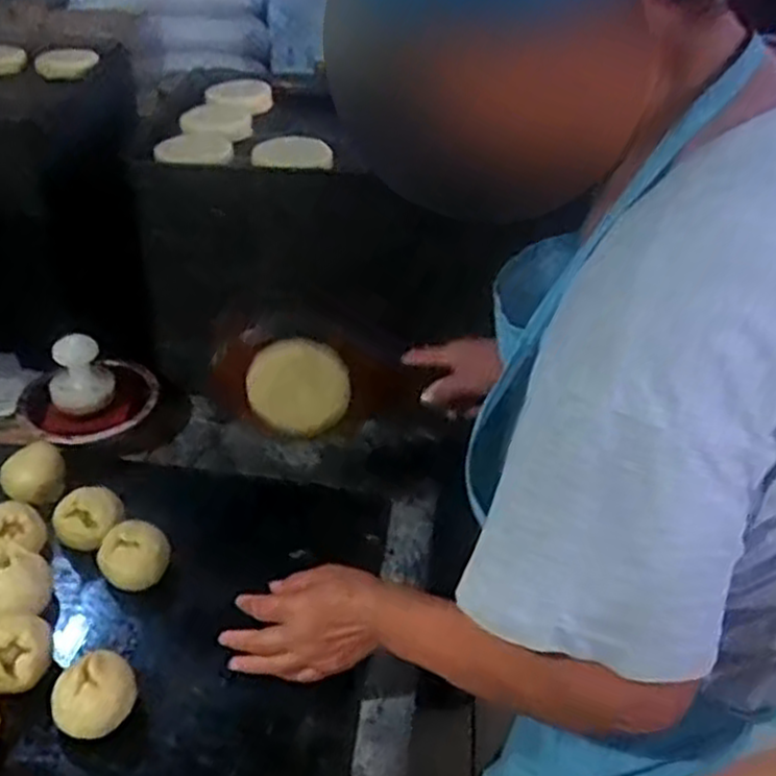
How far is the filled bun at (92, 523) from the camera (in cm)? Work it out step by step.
Edges: (109, 489), (61, 543)
Real span ~ 8.3 cm
Span in pixels = sqrt((109 - 61)**2 + (543 - 489)**2) = 72 px
Focal length ~ 820 px
Depth = focal length * real span / span in pixels = 820 * 8.3 / 72 = 94.5 cm
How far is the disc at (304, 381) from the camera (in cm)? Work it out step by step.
Edges: (245, 387), (351, 387)
Real span ~ 10.7 cm
Span in pixels = 351 - 245 = 106 px
Depth = focal length * real span / span in pixels = 820 * 10.7 / 106 = 82.8 cm
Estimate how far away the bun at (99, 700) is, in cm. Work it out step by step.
Edges: (95, 649), (95, 740)
Real span ~ 8.4 cm
Span in pixels = 740 - 649 = 91 px
Depth = focal length * real span / span in pixels = 820 * 8.4 / 91 = 75.7 cm
